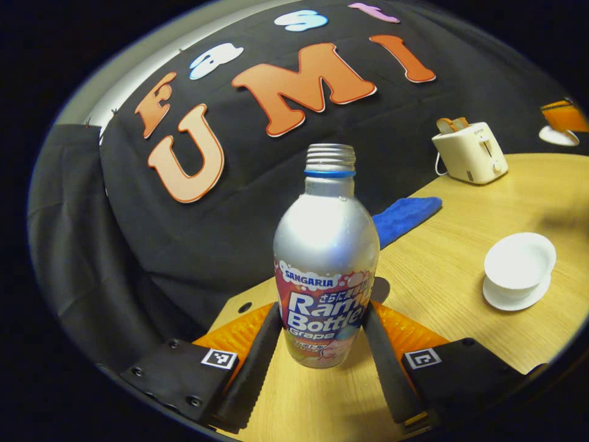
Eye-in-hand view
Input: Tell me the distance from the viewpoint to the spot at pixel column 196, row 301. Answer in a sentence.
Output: Looking through the camera, the spot at pixel column 196, row 301 is about 0.621 m away.
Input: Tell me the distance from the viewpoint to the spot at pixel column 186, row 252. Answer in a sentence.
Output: Looking through the camera, the spot at pixel column 186, row 252 is about 0.585 m away.
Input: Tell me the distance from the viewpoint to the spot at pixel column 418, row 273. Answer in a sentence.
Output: Looking through the camera, the spot at pixel column 418, row 273 is about 0.235 m away.
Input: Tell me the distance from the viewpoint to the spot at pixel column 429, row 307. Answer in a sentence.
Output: Looking through the camera, the spot at pixel column 429, row 307 is about 0.167 m away.
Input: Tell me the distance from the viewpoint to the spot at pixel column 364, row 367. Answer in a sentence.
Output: Looking through the camera, the spot at pixel column 364, row 367 is about 0.152 m away.
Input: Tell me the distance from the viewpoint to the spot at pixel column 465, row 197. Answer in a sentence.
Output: Looking through the camera, the spot at pixel column 465, row 197 is about 0.327 m away.
